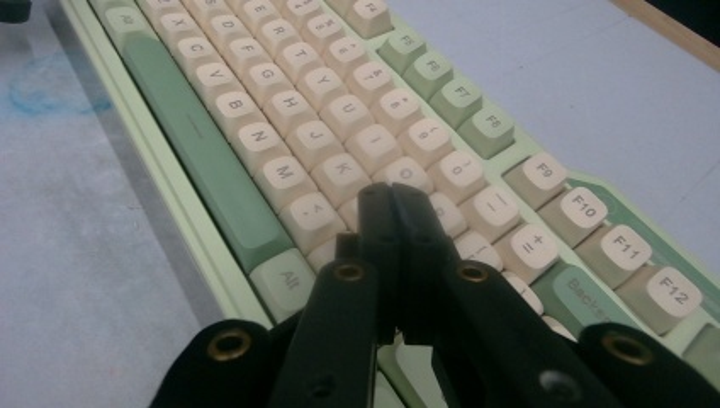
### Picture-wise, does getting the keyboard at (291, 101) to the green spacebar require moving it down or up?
Down

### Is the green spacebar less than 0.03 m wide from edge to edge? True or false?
True

